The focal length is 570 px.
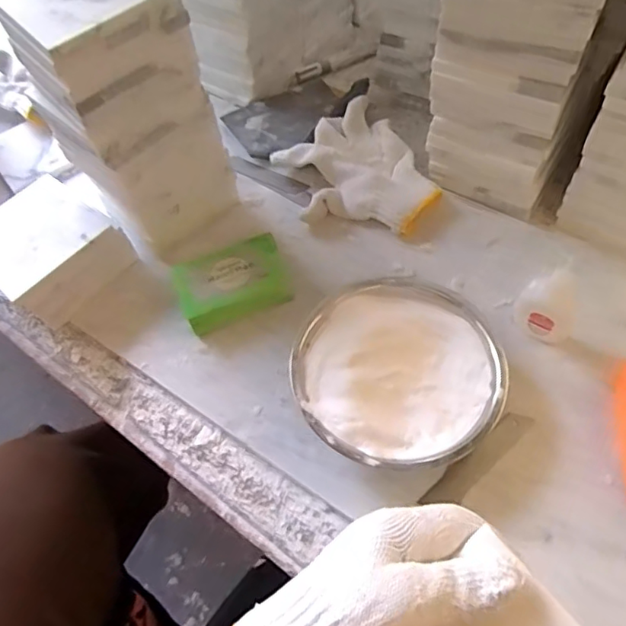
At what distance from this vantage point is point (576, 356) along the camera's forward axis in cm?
45.1

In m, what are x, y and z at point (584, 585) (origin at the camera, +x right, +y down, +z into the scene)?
(0.171, 0.172, 0.372)

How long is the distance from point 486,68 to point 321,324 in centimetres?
23.1

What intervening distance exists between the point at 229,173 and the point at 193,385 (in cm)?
19.9

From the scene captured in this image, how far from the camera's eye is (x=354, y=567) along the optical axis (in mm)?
283

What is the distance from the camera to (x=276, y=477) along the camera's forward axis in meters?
0.430

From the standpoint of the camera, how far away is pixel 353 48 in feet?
2.301

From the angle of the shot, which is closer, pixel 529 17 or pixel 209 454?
pixel 529 17

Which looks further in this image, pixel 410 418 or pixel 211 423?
pixel 211 423

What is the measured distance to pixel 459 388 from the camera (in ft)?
1.370

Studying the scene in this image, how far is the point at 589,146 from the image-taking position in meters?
0.443

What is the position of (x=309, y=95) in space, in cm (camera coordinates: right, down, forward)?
(-0.4, -25.3, 65.3)

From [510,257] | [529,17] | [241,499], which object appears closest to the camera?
[529,17]

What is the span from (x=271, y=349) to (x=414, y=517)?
206 mm

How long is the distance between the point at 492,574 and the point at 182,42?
0.392m

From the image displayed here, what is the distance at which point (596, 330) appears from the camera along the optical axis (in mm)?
459

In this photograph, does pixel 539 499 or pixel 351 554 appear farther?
pixel 539 499

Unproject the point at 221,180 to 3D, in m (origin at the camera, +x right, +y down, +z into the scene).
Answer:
(-0.085, -0.123, 0.522)

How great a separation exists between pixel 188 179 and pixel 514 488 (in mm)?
357

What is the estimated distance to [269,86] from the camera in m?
0.651

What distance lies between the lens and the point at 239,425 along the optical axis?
1.465ft

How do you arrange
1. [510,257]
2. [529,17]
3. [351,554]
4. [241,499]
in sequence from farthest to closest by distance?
1. [510,257]
2. [241,499]
3. [529,17]
4. [351,554]

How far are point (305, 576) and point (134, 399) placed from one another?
240mm
